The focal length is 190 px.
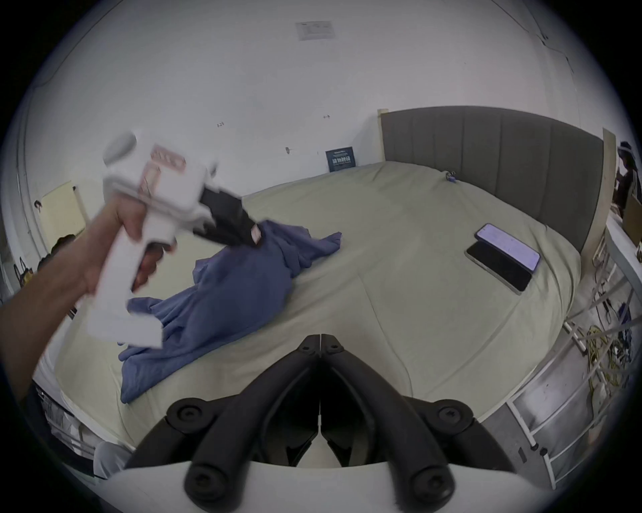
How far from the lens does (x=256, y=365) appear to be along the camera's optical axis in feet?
0.721

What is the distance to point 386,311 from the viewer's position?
0.833 feet

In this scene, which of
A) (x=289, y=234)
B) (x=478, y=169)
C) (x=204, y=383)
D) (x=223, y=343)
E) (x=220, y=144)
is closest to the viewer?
(x=204, y=383)

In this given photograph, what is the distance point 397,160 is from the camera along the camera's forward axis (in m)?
0.896

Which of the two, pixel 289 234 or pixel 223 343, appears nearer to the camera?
pixel 223 343

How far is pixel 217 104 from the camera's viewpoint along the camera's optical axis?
74.2cm

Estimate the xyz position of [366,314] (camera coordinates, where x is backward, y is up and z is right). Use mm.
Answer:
(-257, -81, 65)

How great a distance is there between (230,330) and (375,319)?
0.709ft

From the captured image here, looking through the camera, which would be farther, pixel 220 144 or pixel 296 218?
pixel 220 144

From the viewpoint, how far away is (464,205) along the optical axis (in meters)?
0.416

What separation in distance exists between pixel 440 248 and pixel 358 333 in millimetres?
236

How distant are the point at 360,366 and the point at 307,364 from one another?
0.024 m

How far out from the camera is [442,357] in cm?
17.9

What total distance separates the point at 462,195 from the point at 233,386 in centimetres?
69.4

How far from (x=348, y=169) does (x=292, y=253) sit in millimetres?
809

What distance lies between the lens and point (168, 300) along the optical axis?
32.8 cm

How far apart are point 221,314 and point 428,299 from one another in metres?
0.308

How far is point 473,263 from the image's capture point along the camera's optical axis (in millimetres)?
279

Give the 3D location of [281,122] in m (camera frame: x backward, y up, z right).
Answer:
(-0.898, 0.774, -0.226)

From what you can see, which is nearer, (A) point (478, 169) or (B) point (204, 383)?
(B) point (204, 383)

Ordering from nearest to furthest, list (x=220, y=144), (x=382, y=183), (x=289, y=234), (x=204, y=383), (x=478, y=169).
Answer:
(x=204, y=383)
(x=289, y=234)
(x=478, y=169)
(x=382, y=183)
(x=220, y=144)

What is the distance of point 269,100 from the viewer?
80.7cm

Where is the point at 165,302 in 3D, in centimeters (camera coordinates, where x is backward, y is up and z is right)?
(-32.7, -10.3, -35.0)
